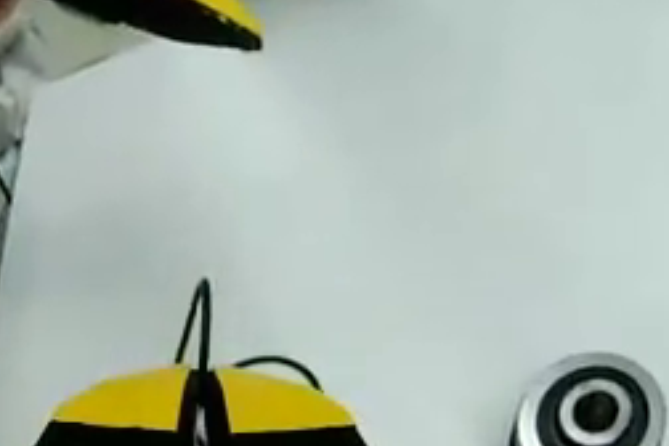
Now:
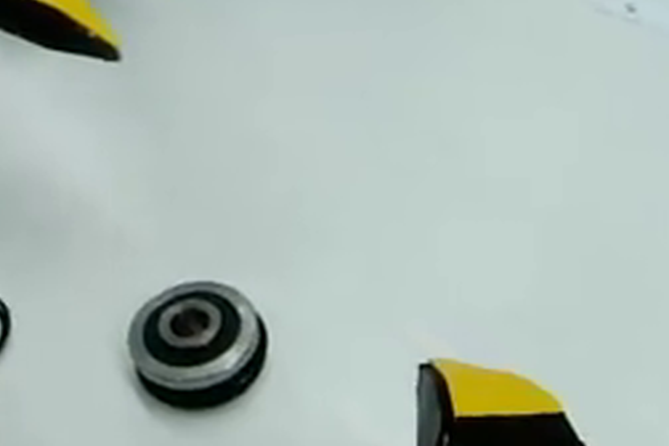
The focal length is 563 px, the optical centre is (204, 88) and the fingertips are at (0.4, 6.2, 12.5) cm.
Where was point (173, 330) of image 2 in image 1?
[576, 415]
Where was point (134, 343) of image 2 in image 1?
[515, 420]
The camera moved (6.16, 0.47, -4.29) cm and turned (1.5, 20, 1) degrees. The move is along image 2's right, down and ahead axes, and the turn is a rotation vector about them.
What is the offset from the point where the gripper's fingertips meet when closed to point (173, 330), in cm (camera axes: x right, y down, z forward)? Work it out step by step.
In image 1: (576, 415)
Lens distortion: too large to triangulate
Depth by eye: about 16.6 cm
Right of the camera: about -1.0 cm
Down from the camera: about 7.6 cm
From the fingertips = (right, down, depth) - fingertips = (-1.0, 7.6, 16.6) - (0.4, 6.2, 12.5) = (-1.4, 1.4, 4.1) cm
Between the fingers? no
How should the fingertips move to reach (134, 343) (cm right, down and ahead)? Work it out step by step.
In image 1: (515, 420)
Lens distortion: too large to triangulate
Depth by eye: about 16.4 cm
Right of the camera: about -2.2 cm
Down from the camera: about 8.1 cm
From the fingertips = (right, down, depth) - fingertips = (-2.2, 8.1, 16.4) - (0.4, 6.2, 12.5) = (-2.6, 1.9, 3.9) cm
Between the fingers? no
